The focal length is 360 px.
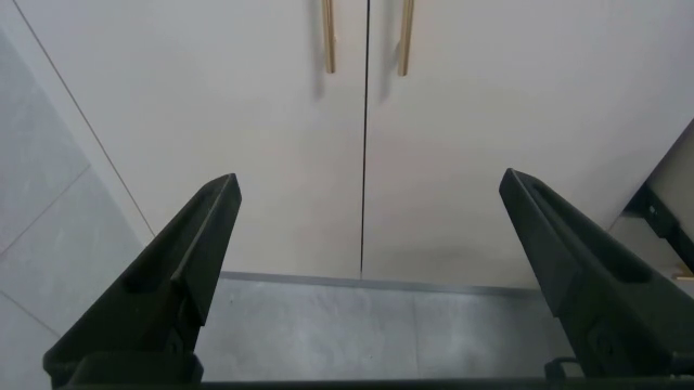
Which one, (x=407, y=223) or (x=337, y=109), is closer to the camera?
(x=337, y=109)

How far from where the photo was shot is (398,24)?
0.360 meters

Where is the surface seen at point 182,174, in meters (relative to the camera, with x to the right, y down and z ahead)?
(-0.240, -0.035, 0.522)

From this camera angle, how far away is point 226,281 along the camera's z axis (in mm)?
786

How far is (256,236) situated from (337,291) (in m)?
0.251

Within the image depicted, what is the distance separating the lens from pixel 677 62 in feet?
1.227

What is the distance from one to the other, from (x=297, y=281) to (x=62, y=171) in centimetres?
46.1

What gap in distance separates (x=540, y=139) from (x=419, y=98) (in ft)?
0.557

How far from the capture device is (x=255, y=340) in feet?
2.305

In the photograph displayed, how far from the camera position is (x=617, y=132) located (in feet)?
1.433

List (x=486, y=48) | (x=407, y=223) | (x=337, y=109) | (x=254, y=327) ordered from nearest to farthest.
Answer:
(x=486, y=48)
(x=337, y=109)
(x=407, y=223)
(x=254, y=327)

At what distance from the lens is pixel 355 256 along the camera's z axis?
63.0cm

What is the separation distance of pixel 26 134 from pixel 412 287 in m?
0.685

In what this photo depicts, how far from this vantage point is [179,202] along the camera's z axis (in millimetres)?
560

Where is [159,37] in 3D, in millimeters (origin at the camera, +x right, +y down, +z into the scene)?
(-203, -176, 386)

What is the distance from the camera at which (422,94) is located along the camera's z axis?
16.26 inches

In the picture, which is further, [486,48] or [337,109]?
[337,109]

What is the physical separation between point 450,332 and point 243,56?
0.628 meters

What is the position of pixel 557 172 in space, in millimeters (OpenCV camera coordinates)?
(292, -35, 483)

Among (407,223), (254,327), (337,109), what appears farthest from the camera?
(254,327)

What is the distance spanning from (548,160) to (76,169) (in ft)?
2.150

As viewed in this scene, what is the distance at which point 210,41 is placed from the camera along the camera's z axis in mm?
385

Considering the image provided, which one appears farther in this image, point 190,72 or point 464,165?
point 464,165
